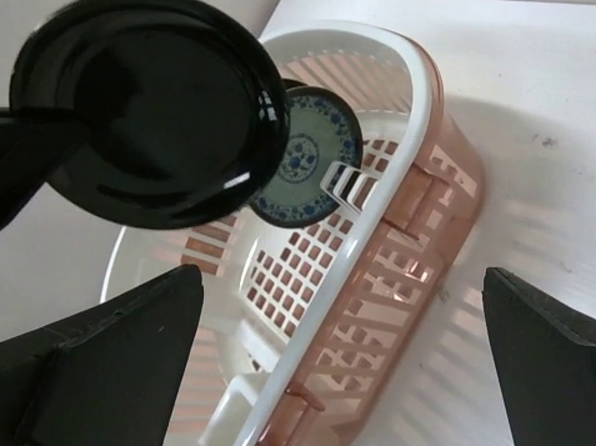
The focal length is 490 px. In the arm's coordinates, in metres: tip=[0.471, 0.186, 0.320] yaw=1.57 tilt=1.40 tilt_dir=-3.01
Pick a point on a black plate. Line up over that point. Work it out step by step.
Black plate: pixel (178, 91)
Where the gripper would land: (588, 391)
Error right in the picture ≈ -0.126 m
Error up in the picture ≈ 0.141 m
Picture right, in the arm's axes = (cos(yaw), sin(yaw)) = (cos(1.57), sin(1.57)) = (0.001, 1.000)
Picture up, in the arm's axes = (-sin(yaw), cos(yaw)) = (-1.000, 0.001)
Move = error right × picture right + error up × picture up = -0.126 × (0.001, 1.000) + 0.141 × (-1.000, 0.001) = (-0.141, -0.126) m
Target = tip + move = (0.471, 0.186) + (-0.141, -0.126) = (0.330, 0.060) m
Length of the move = √((-0.141)² + (-0.126)²) = 0.189 m
Already lined up (within 0.02 m)? 0.189 ≥ 0.02, so no
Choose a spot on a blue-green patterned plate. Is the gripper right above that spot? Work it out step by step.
Blue-green patterned plate: pixel (325, 126)
Where the gripper would land: (588, 391)
Error right in the picture ≈ -0.192 m
Error up in the picture ≈ 0.274 m
Picture right, in the arm's axes = (cos(yaw), sin(yaw)) = (cos(1.57), sin(1.57)) = (0.001, 1.000)
Picture up, in the arm's axes = (-sin(yaw), cos(yaw)) = (-1.000, 0.001)
Move = error right × picture right + error up × picture up = -0.192 × (0.001, 1.000) + 0.274 × (-1.000, 0.001) = (-0.274, -0.192) m
Target = tip + move = (0.471, 0.186) + (-0.274, -0.192) = (0.197, -0.006) m
Length of the move = √((-0.274)² + (-0.192)²) = 0.335 m
Lined up (within 0.02 m)? 0.335 ≥ 0.02, so no
